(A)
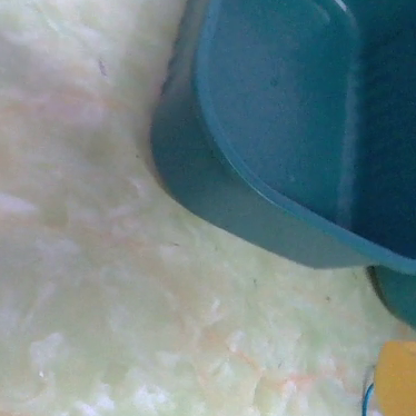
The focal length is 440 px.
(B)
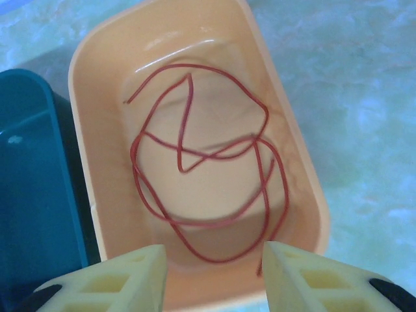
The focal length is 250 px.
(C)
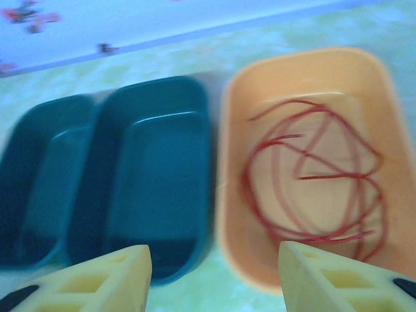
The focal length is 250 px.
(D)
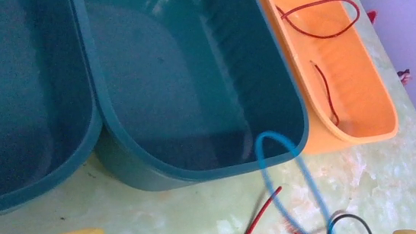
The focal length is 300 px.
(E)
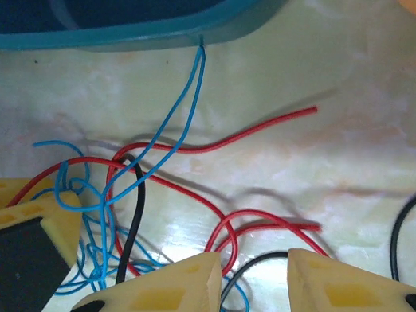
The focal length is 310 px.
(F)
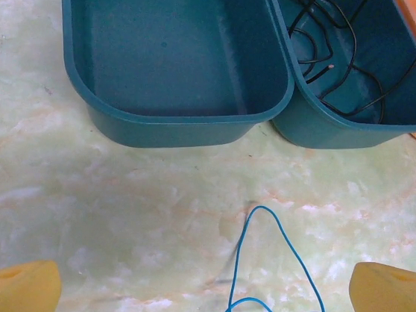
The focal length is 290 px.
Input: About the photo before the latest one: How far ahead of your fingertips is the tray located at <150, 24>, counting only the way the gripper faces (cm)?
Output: 4.1 cm
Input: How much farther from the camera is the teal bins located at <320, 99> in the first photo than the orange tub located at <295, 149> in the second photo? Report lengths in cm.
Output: 12.1 cm
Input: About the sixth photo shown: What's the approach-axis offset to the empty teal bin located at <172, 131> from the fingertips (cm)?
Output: 11.8 cm
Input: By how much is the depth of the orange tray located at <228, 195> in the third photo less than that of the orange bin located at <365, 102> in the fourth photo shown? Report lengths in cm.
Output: 13.7 cm
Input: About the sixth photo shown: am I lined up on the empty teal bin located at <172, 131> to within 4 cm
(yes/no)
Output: Yes
